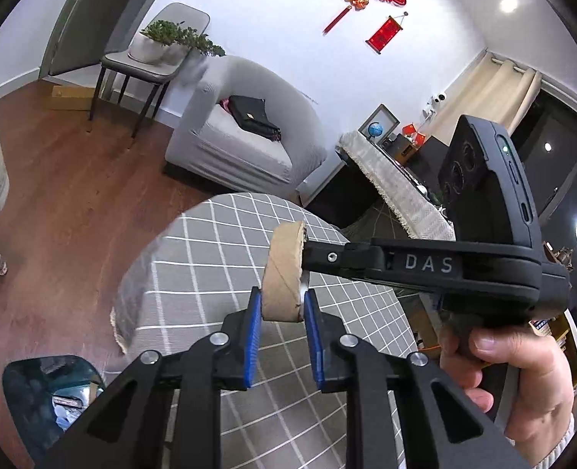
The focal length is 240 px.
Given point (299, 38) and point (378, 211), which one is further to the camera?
point (378, 211)

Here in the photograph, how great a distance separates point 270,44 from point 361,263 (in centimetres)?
159.4

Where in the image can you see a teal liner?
(52, 387)

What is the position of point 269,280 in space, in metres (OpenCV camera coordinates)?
(-0.009, 0.022, 0.111)

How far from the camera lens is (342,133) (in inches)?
65.35

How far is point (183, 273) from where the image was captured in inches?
8.25

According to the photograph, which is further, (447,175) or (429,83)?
(429,83)

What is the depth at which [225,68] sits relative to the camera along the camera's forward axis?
2.882 ft

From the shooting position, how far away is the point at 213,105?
2.760 feet

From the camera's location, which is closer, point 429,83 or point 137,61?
point 137,61

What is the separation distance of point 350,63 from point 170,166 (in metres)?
1.35

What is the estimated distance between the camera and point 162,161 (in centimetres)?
110.5

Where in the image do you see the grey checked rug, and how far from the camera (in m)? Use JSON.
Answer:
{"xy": [208, 265], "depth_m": 0.237}

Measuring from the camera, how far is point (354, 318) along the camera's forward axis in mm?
335

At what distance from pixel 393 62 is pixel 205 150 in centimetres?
147.8

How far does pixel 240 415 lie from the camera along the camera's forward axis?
14.7 cm

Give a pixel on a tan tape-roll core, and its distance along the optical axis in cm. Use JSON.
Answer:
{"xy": [283, 275], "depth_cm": 11.0}

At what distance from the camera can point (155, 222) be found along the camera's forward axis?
842 mm

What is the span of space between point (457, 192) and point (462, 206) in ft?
0.04

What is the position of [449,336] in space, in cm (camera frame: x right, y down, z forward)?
(8.5, 5.3, 9.4)
